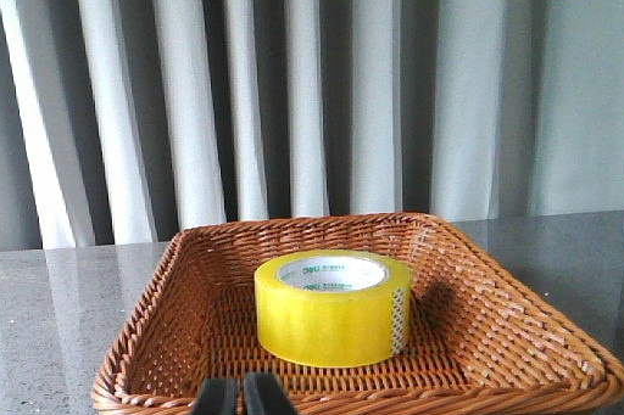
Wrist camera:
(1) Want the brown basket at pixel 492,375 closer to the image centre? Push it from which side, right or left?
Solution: right
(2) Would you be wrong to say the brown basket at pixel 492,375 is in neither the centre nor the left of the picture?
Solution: no
